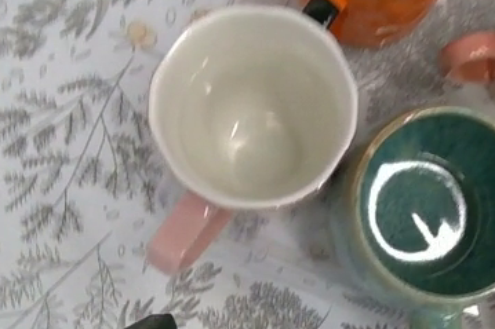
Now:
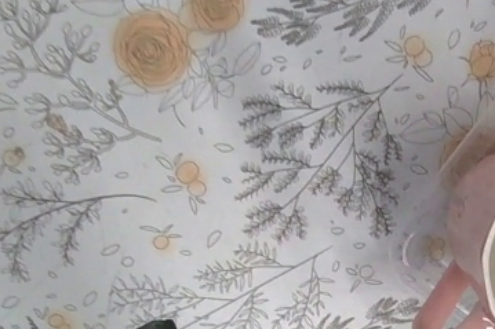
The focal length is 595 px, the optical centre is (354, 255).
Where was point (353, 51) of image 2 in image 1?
[82, 49]
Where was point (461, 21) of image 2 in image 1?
[172, 0]
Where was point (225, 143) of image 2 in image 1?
out of view
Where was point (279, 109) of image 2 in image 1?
[27, 116]
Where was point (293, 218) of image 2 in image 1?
[66, 213]
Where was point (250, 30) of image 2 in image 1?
out of view
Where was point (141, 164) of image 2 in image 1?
out of view
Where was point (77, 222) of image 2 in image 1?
out of view
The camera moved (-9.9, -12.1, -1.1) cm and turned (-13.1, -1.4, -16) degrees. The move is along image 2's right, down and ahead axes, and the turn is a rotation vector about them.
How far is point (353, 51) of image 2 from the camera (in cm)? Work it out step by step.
In image 1: (82, 49)
Lens distortion: small
Corrected for the turn = (82, 49) rotated by (13.1, 1.4, 16) degrees = (160, -192)
Disparity in y = -192 − 51 = -243 px
Pixels from centre = -192 − 255 = -447 px
Depth = (focal length × move down − pixels from centre × move ahead) ÷ disparity = (595 × (-12.1) − (-447) × (-1.1)) ÷ (-243) = (-7199.5 − 491.7) ÷ (-243) = -7691.2 ÷ (-243) = 31.7 cm
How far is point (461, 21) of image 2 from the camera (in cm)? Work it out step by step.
In image 1: (172, 0)
Lens distortion: small
Corrected for the turn = (172, 0) rotated by (13.1, 1.4, 16) degrees = (271, -225)
Disparity in y = -225 − 21 = -246 px
Pixels from centre = -225 − 255 = -480 px
Depth = (focal length × move down − pixels from centre × move ahead) ÷ disparity = (595 × (-12.1) − (-480) × (-1.1)) ÷ (-246) = (-7199.5 − 528) ÷ (-246) = -7727.5 ÷ (-246) = 31.4 cm
